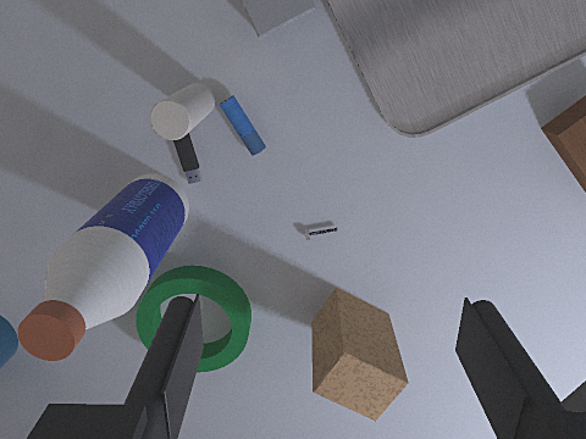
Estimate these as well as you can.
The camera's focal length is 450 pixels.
Estimate the distance from the camera to the battery at pixel (242, 126). (Unit: centimetres) Roughly is fine.
37 cm.
How far is the bolt at pixel (318, 232) from me, looking through this camera? (Unit: centimetres) Roughly is fine.
41 cm.
Compared with the bottle at pixel (105, 265), is the plug at pixel (188, 159) farther from the camera?
Yes.
